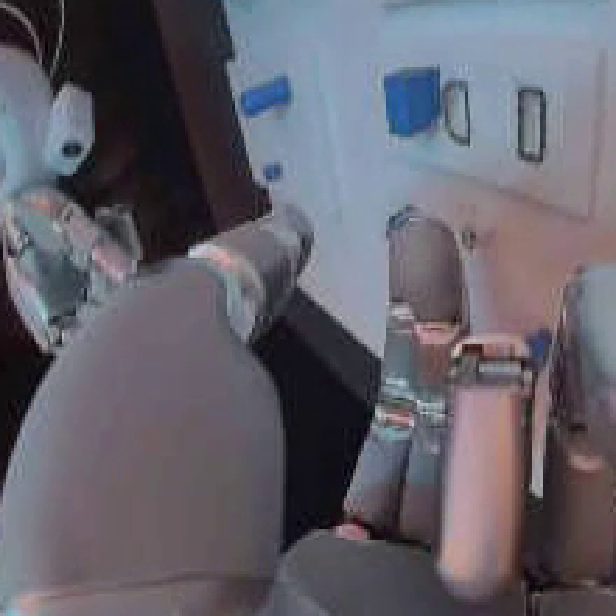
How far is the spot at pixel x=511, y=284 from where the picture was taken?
0.173 m

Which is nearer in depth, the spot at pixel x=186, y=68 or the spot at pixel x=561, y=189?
the spot at pixel x=561, y=189

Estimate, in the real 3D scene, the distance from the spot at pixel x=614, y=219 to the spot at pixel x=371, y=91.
0.138 m

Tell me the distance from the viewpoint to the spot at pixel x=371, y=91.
0.200 m

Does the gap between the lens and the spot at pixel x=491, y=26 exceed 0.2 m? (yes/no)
no

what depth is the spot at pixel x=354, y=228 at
0.283 m

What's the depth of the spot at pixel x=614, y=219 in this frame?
0.113 m

